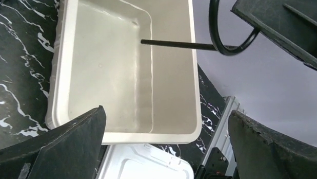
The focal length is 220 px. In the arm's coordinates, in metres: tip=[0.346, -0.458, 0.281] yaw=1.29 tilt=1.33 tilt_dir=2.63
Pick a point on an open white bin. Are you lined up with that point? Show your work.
Open white bin: pixel (150, 137)
Spot straight below the gripper: (49, 142)
Offset right in the picture ≈ 0.073 m
Offset up in the picture ≈ 0.000 m
Picture right, in the arm's axes = (cos(yaw), sin(yaw)) = (cos(1.29), sin(1.29)) = (0.277, 0.961)
Picture up, in the arm's axes = (-sin(yaw), cos(yaw)) = (-0.961, 0.277)
Move = offset right × picture right + offset up × picture up = 0.073 × (0.277, 0.961) + 0.000 × (-0.961, 0.277) = (0.020, 0.070) m
Target = tip + move = (0.346, -0.458) + (0.020, 0.070) = (0.366, -0.388) m
Distance to move = √(0.020² + 0.070²) = 0.073 m
Lined up (within 0.02 m)? 0.073 ≥ 0.02, so no
